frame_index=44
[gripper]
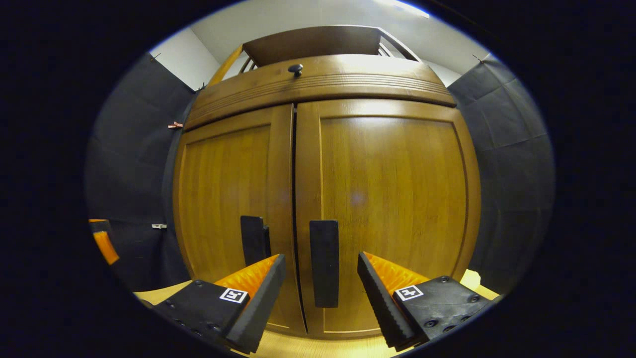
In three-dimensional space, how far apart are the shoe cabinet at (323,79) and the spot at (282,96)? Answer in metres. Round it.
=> 0.07
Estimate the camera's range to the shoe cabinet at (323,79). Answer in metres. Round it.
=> 0.19
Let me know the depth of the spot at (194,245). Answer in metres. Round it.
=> 0.20
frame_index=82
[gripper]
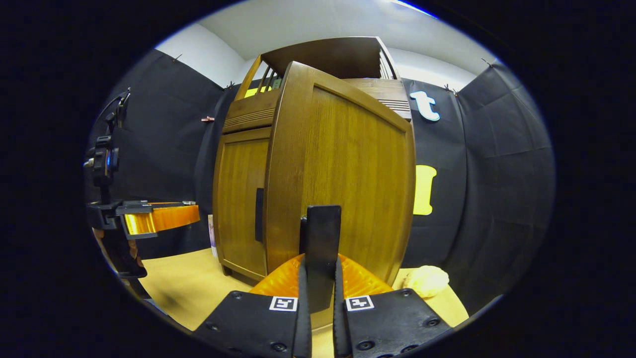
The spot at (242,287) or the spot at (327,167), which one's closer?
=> spot at (327,167)
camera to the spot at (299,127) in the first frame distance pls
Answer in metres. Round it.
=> 0.18
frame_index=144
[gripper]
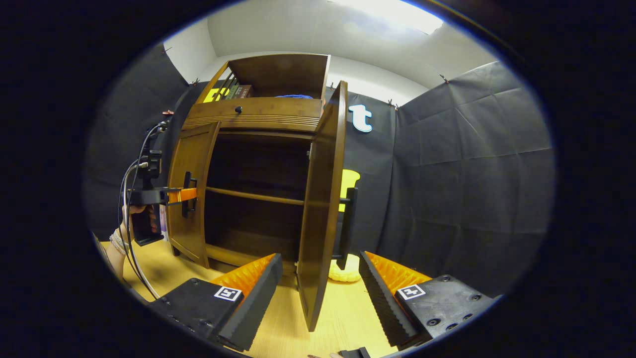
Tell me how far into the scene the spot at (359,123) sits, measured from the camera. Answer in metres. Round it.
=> 0.91
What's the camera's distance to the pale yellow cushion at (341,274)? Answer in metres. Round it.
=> 0.51
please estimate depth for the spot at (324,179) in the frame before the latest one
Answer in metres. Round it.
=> 0.16
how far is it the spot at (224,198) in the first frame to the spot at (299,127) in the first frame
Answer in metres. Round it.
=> 0.15
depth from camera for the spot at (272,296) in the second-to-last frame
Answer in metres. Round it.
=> 0.06
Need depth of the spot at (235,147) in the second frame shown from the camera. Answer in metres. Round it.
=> 0.39
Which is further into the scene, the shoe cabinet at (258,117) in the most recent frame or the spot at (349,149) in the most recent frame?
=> spot at (349,149) in the most recent frame
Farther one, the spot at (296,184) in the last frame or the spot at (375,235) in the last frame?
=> spot at (375,235) in the last frame
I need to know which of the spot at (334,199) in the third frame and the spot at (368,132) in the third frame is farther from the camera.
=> spot at (368,132) in the third frame
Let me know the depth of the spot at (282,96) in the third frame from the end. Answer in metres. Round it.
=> 0.19
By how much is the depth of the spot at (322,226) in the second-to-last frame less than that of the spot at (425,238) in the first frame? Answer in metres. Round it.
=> 0.04
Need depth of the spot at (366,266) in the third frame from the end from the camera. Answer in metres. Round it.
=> 0.11
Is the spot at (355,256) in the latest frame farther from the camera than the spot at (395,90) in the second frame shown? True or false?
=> true
